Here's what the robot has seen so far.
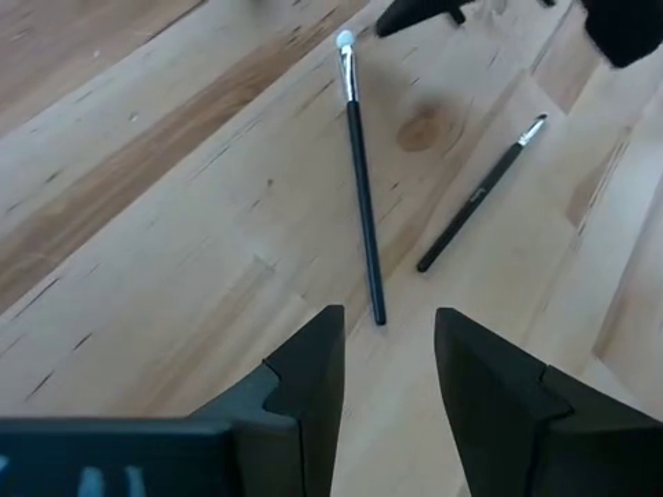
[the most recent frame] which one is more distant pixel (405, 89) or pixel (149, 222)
Pixel (405, 89).

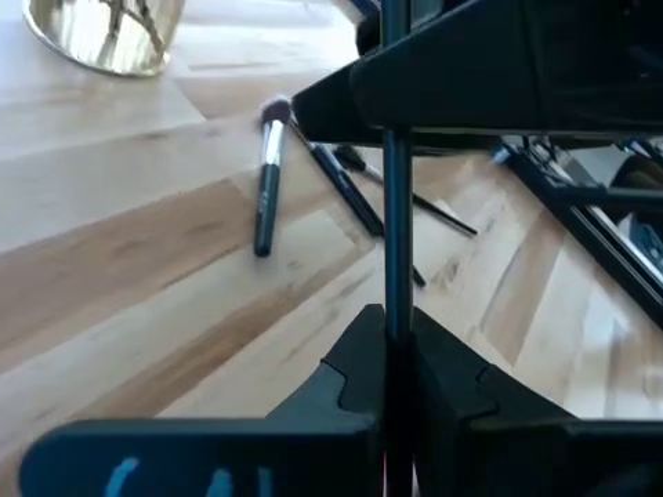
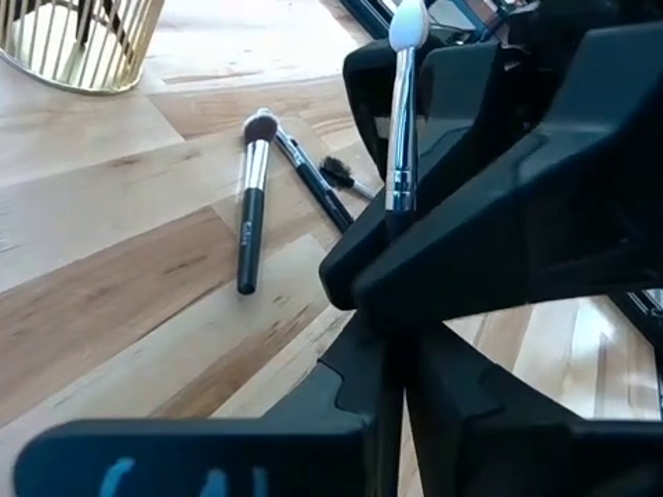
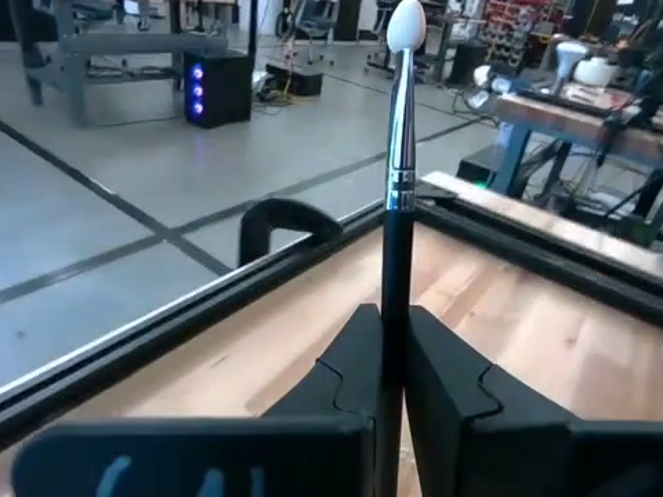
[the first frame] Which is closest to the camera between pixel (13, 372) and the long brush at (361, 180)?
Pixel (13, 372).

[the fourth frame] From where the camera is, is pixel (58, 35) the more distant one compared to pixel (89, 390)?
Yes.

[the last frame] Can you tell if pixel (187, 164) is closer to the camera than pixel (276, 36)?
Yes.

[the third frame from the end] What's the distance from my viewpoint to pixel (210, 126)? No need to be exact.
About 294 mm.

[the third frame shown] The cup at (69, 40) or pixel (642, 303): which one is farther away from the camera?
Pixel (642, 303).

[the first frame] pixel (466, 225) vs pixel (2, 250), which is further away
Pixel (466, 225).

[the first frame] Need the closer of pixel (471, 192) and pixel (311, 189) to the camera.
Pixel (311, 189).

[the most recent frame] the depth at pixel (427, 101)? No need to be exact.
About 4328 mm.

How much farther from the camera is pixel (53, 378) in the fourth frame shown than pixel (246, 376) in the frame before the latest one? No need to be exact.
53 mm.

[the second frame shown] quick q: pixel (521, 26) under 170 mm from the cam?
Yes.

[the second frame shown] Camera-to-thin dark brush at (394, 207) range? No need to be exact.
About 87 mm.

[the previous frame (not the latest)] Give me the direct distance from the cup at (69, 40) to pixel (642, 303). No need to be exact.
About 615 mm.

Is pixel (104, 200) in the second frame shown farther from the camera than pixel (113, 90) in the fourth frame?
No.

